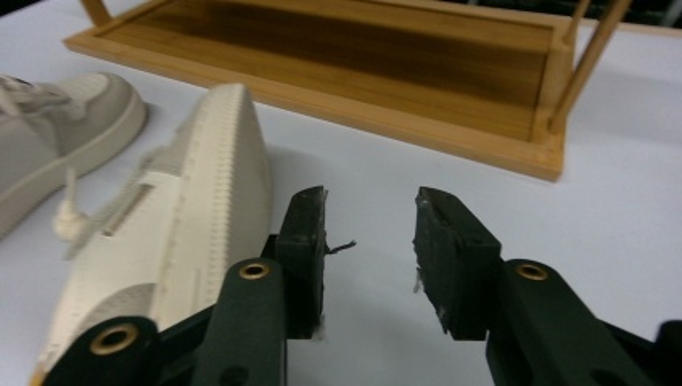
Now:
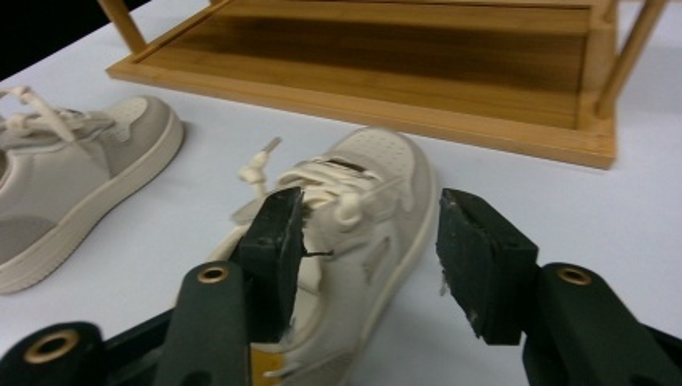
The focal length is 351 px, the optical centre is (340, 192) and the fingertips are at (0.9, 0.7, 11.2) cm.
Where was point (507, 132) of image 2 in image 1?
[467, 140]
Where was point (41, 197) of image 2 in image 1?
out of view
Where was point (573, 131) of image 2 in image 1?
[527, 143]
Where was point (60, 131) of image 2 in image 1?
[4, 103]
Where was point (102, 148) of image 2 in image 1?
[51, 125]
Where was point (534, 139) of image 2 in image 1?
[491, 148]
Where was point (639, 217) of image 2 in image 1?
[578, 228]
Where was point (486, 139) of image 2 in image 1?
[447, 145]
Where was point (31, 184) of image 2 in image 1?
out of view
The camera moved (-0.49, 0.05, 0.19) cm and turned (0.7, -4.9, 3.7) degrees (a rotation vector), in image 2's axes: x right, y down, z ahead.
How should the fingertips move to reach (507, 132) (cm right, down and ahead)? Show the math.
Match in image 1: (467, 140)
Lens distortion: small
Without the rotation = (467, 140) rotated by (-0.7, 4.9, -3.7) degrees = (498, 133)
Shift in x = 498 - 507 = -9 px, too small to triangulate
Depth by eye ~ 22.0 cm
Right of the camera = (x - centre x) * depth / focal length = (507 - 340) * 22.0 / 351 = 10.5 cm
Down from the camera = (y - centre y) * depth / focal length = (132 - 192) * 22.0 / 351 = -3.8 cm
From the fingertips = (right, down, depth) - fingertips = (10.5, -3.8, 22.0) - (0.9, 0.7, 11.2) = (9.6, -4.5, 10.8) cm
Between the fingers? no
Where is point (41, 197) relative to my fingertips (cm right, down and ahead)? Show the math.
Match in image 1: out of view, so can't triangulate
Depth by eye ~ 19.6 cm
Right of the camera ~ -16.9 cm
Down from the camera ~ 0.3 cm
From the fingertips = (right, down, depth) - fingertips = (-16.9, 0.3, 19.6) - (0.9, 0.7, 11.2) = (-17.8, -0.4, 8.4) cm
Between the fingers? no
